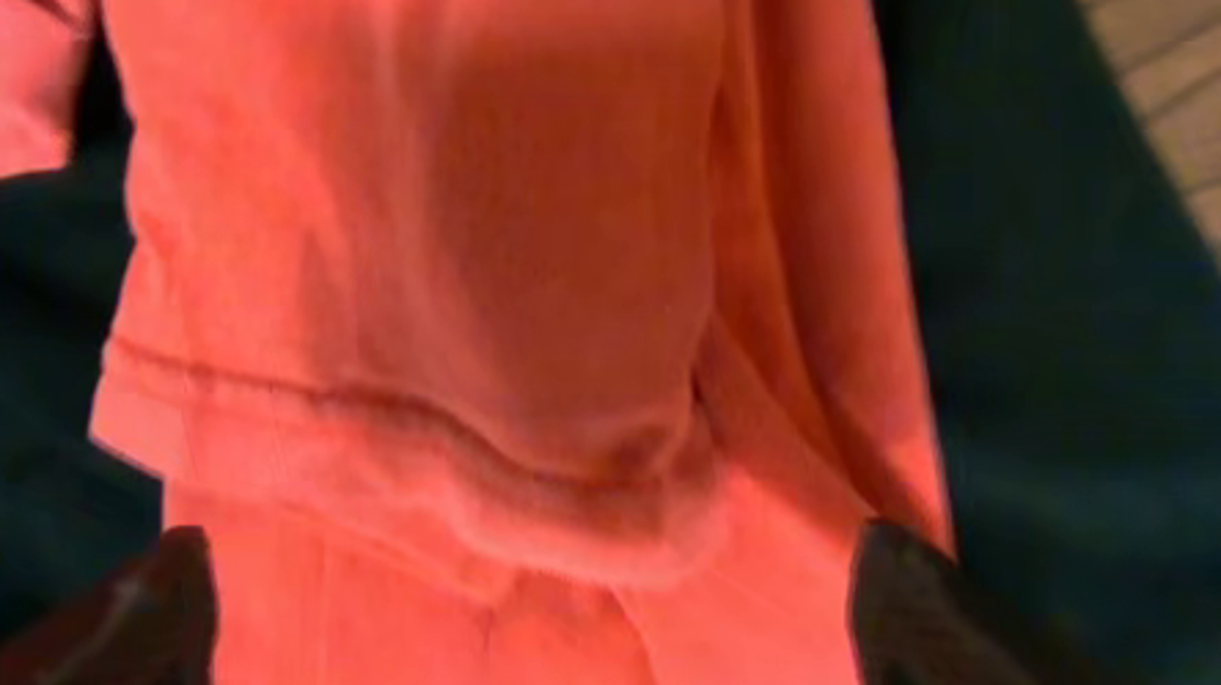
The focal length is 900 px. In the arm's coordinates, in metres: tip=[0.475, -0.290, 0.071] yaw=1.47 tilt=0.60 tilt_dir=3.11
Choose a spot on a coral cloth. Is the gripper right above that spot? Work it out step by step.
Coral cloth: at (512, 386)
Spot straight below the gripper: (536, 551)
Error right in the image: about -0.003 m
Error up in the image: about 0.023 m
Image right, in the arm's axes = (cos(yaw), sin(yaw)) = (cos(1.47), sin(1.47)) = (0.101, 0.995)
Image up, in the arm's axes = (-sin(yaw), cos(yaw)) = (-0.995, 0.101)
Move = error right * image right + error up * image up = -0.003 * (0.101, 0.995) + 0.023 * (-0.995, 0.101) = (-0.023, -0.001) m
Goal = tip + move = (0.475, -0.290) + (-0.023, -0.001) = (0.452, -0.291) m
Length of the move = sqrt((-0.023)^2 + (-0.001)^2) = 0.023 m
Lined up (within 0.02 m)? 0.023 >= 0.02, so no
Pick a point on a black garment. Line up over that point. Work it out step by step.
Black garment: at (1128, 411)
Spot straight below the gripper: (536, 551)
Error right in the image: about 0.104 m
Error up in the image: about 0.021 m
Image right, in the arm's axes = (cos(yaw), sin(yaw)) = (cos(1.47), sin(1.47)) = (0.101, 0.995)
Image up, in the arm's axes = (-sin(yaw), cos(yaw)) = (-0.995, 0.101)
Move = error right * image right + error up * image up = 0.104 * (0.101, 0.995) + 0.021 * (-0.995, 0.101) = (-0.010, 0.106) m
Goal = tip + move = (0.475, -0.290) + (-0.010, 0.106) = (0.465, -0.184) m
Length of the move = sqrt((-0.010)^2 + 0.106^2) = 0.106 m
Lined up before the move (within 0.02 m)? 0.106 >= 0.02, so no
